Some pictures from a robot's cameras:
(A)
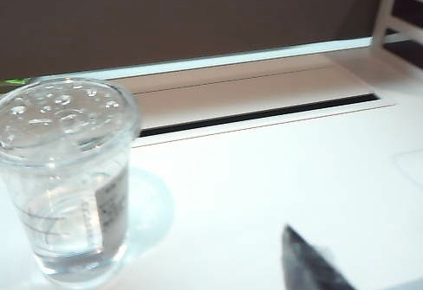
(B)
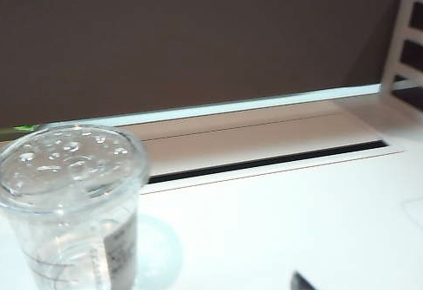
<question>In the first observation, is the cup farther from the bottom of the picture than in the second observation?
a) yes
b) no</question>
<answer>a) yes</answer>
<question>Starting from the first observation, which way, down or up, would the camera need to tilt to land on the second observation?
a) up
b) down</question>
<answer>a) up</answer>
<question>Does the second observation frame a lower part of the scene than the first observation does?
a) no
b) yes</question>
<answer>a) no</answer>
